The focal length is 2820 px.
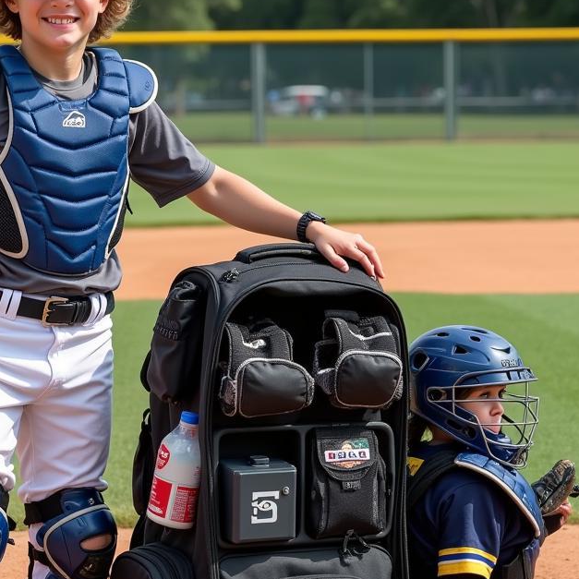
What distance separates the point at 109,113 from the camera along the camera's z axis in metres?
6.78

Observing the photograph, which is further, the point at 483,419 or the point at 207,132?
the point at 207,132

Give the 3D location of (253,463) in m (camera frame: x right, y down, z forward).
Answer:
(-0.08, 0.40, 6.44)

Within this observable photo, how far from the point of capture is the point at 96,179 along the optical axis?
6719mm

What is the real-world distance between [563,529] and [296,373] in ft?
17.1

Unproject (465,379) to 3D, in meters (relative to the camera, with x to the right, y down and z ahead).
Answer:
(0.44, 0.22, 7.03)

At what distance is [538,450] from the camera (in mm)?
13294

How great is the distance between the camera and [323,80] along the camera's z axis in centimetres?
6633

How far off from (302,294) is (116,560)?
36.2 inches

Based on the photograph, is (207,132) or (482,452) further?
(207,132)

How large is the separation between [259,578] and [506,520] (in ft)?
2.46

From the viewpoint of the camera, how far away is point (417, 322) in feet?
66.0

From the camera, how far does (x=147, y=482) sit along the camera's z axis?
715 centimetres

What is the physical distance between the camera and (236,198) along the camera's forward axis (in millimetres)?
7380

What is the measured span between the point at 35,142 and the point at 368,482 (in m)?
1.11

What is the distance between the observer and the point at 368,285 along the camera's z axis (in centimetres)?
665

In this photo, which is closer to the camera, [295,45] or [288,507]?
[288,507]

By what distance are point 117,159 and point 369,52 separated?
59.3m

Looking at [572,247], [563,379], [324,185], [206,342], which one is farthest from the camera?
[324,185]

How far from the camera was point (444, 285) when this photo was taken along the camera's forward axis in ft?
80.0

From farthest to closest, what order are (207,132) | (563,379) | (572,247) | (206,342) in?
(207,132)
(572,247)
(563,379)
(206,342)

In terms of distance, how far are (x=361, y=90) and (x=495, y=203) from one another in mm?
28788

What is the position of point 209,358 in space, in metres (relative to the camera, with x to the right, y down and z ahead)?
(-0.18, 0.16, 6.34)
